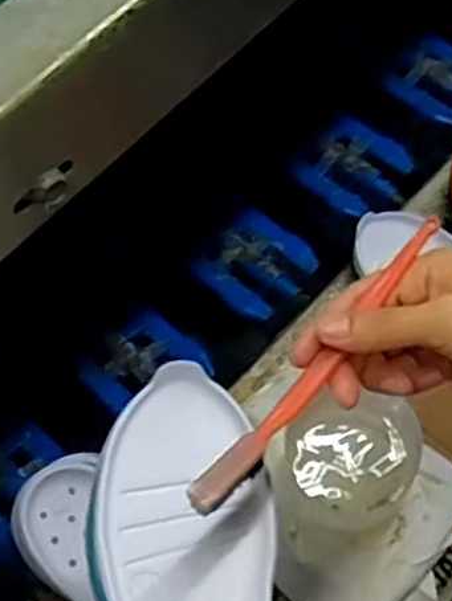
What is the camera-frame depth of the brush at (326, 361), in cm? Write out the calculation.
Opposite edges: (439, 225), (191, 506)
Actual span across the view ≈ 17.1 cm
Apparent span = sqrt((439 - 191)^2 + (506 - 225)^2) = 375 px
Focal length ≈ 800 px
Depth = focal length * actual span / apparent span = 800 * 17.1 / 375 = 36.5 cm
